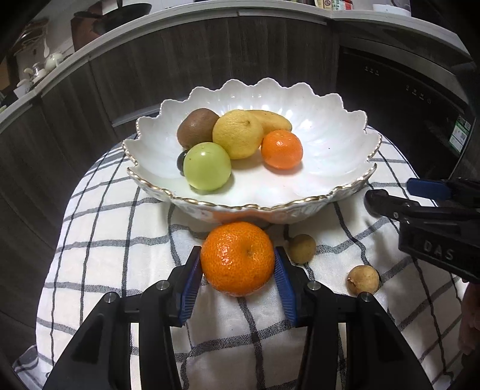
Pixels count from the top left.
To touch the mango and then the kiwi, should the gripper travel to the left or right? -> left
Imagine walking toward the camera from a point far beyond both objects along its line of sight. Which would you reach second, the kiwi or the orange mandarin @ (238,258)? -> the orange mandarin
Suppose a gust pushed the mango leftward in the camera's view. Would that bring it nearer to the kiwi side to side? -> yes
